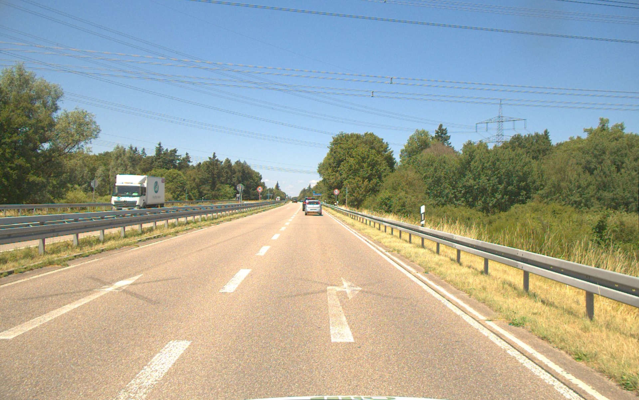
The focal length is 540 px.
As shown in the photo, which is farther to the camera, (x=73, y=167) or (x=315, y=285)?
(x=73, y=167)

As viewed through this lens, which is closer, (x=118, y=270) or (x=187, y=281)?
(x=187, y=281)

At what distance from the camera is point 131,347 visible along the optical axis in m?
5.60

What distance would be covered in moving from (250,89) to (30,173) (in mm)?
23535

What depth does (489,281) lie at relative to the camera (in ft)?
32.1

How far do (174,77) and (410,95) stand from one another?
2070 cm

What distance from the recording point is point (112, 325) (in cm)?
651

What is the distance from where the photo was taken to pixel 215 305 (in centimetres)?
787

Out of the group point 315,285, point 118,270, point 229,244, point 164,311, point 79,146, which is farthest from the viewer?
point 79,146

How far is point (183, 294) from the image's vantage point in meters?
8.77

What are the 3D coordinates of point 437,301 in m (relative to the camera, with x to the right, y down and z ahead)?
(1.73, 1.54, 8.29)

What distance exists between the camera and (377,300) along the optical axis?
8.47 m

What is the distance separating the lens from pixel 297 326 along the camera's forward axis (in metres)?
6.58

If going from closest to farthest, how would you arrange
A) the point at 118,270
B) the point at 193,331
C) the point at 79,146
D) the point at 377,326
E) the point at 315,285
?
the point at 193,331 → the point at 377,326 → the point at 315,285 → the point at 118,270 → the point at 79,146

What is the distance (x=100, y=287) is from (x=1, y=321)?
2.77 m

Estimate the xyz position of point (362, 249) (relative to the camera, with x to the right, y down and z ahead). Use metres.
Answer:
(1.21, 1.60, 17.21)

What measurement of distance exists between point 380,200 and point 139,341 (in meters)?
40.5

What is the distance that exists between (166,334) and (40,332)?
146 centimetres

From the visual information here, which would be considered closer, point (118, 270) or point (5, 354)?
point (5, 354)

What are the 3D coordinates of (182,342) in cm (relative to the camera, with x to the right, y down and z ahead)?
(-152, 149, 575)

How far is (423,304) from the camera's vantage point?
8114mm

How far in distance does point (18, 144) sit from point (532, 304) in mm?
56403

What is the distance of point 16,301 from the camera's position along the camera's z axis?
8.03 meters
